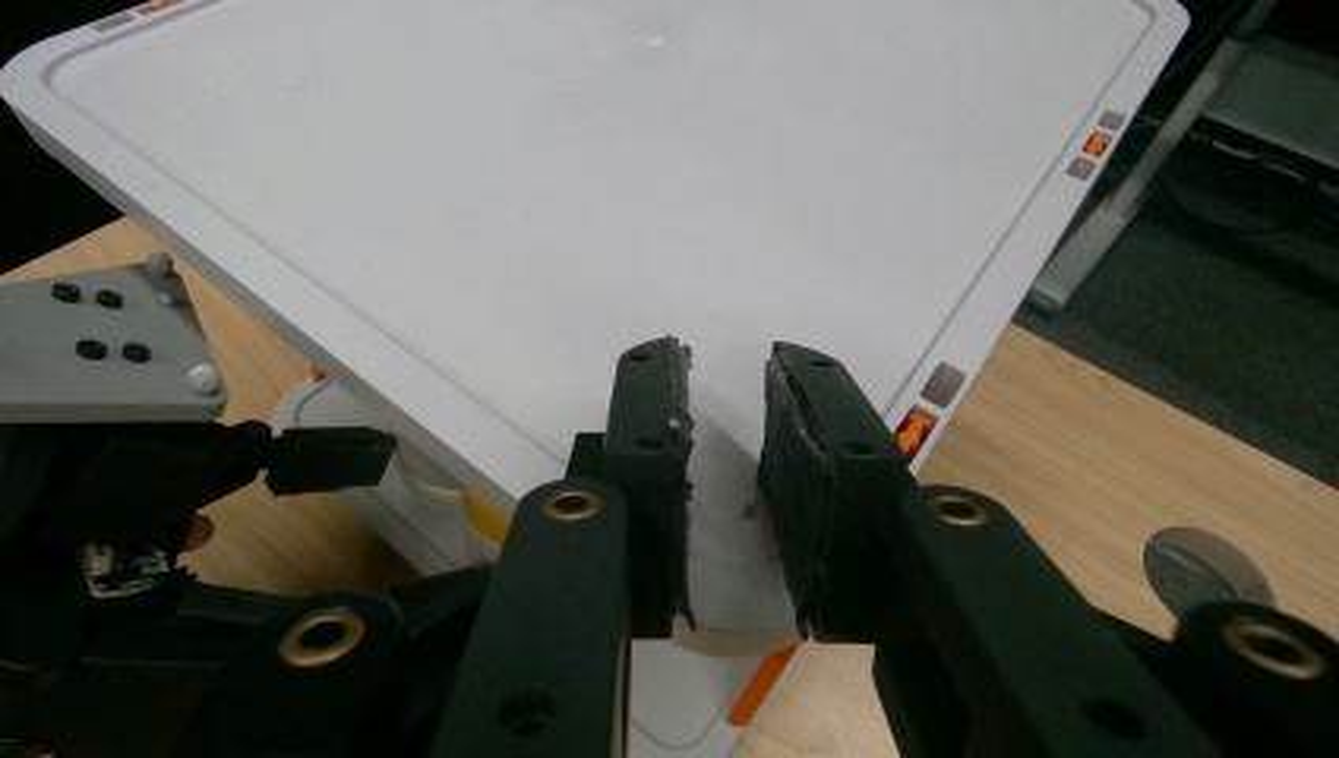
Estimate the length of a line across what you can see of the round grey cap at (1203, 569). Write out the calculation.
Physical size ≈ 4.6 cm
Edge pixels: (1150, 580), (1252, 560)
Apparent size = sqrt((1252 - 1150)^2 + (580 - 560)^2) = 104 px
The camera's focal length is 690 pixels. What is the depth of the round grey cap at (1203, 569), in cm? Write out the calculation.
Depth = focal length * physical size / apparent size = 690 * 4.6 / 104 = 30.5 cm
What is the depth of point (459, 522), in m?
0.276
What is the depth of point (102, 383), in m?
0.124
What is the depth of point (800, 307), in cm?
13.6
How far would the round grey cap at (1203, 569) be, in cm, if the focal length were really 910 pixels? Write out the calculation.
Depth = focal length * physical size / apparent size = 910 * 4.6 / 104 = 40.2 cm
